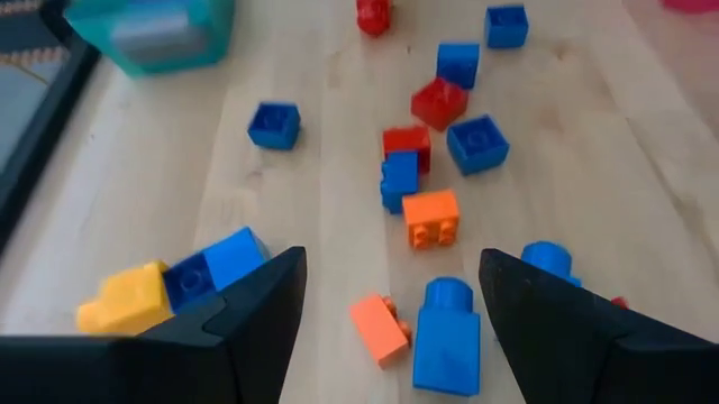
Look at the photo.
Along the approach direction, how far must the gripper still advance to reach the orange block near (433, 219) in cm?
Approximately 10.4 cm
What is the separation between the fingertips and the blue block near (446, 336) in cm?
Approximately 9.3 cm
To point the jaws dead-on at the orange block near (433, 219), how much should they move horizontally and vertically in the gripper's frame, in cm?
3.1 cm to the right; 2.6 cm down
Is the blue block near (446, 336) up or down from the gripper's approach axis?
Down
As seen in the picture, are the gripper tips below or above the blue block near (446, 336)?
Above
